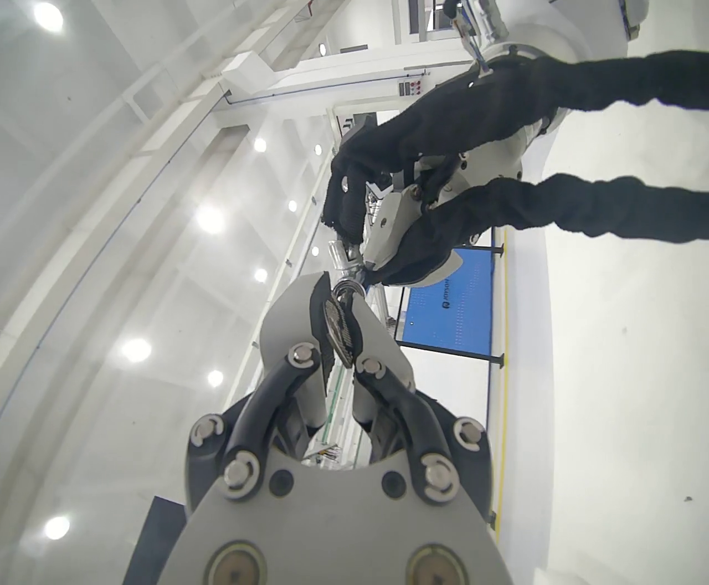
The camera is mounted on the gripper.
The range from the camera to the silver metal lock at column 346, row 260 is 16 cm.
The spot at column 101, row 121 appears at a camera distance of 320 cm.
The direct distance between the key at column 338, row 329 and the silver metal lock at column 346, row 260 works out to 6 cm.
